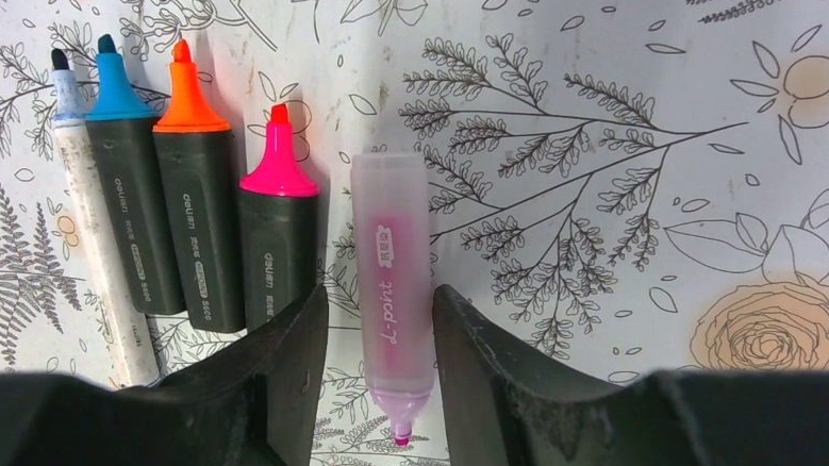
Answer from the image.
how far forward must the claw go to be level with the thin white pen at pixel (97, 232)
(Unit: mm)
~29 mm.
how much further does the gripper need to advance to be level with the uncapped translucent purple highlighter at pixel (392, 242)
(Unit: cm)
~0.6 cm.
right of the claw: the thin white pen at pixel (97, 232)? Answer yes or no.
No.
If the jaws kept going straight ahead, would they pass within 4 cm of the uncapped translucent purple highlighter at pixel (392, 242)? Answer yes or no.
Yes.
